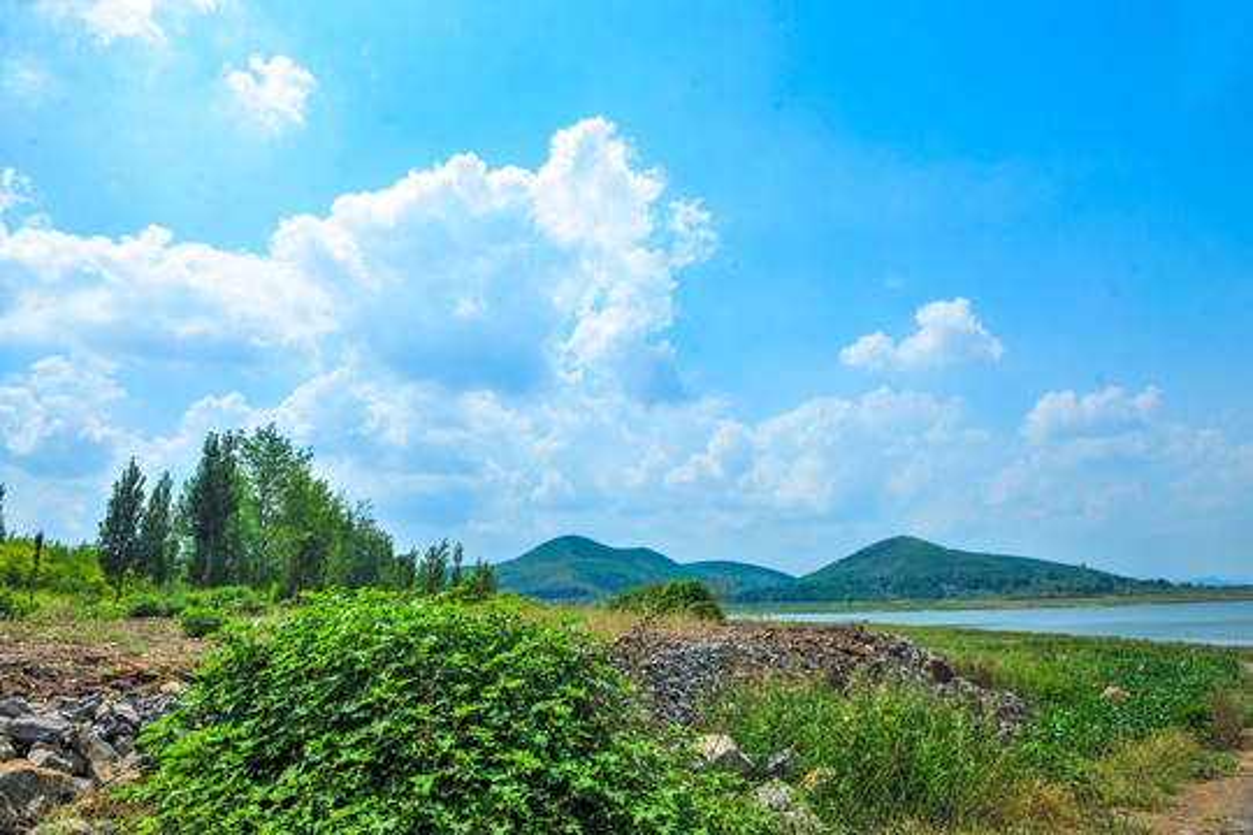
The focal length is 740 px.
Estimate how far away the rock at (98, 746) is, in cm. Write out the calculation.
Edges: (78, 728), (113, 763)
True size ≈ 37.5 cm
Size in the image = √((113 - 78)² + (763 - 728)²) = 49 px
Distance = focal length × true size / size in the image = 740 × 37.5 / 49 = 566.3 cm
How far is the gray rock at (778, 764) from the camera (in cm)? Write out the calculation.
Edges: (762, 771), (800, 756)
True size ≈ 36.7 cm
Size in the image = √((800 - 762)² + (771 - 756)²) = 41 px
Distance = focal length × true size / size in the image = 740 × 36.7 / 41 = 662.4 cm
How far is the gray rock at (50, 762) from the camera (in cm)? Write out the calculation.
Edges: (26, 754), (80, 771)
True size ≈ 39.8 cm
Size in the image = √((80 - 26)² + (771 - 754)²) = 57 px
Distance = focal length × true size / size in the image = 740 × 39.8 / 57 = 516.7 cm
